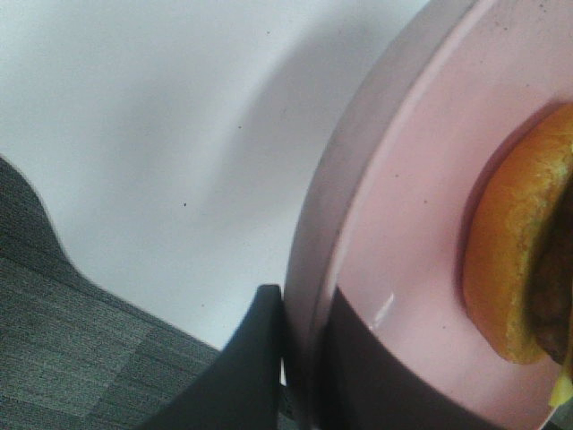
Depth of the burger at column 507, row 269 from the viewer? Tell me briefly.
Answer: Roughly 6.1 in.
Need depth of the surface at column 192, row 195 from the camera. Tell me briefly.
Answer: Depth: 7.8 in.
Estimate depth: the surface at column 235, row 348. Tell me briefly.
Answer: 3.3 in from the camera.
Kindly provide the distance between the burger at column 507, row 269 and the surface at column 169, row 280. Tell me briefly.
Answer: About 5.4 in.
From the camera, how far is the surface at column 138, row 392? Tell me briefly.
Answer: Around 42.9 in.
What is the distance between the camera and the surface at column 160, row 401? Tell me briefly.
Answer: I'd say 44.6 in.
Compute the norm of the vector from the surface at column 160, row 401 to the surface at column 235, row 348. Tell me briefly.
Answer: About 47.1 in, straight-line.
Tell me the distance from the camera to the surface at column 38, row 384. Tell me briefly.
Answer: 37.4 in, roughly.
